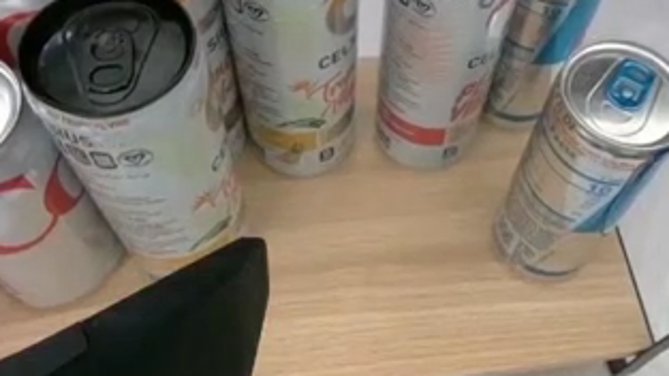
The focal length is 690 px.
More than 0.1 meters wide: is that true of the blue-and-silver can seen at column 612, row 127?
no
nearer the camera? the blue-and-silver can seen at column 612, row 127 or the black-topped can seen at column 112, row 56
the black-topped can
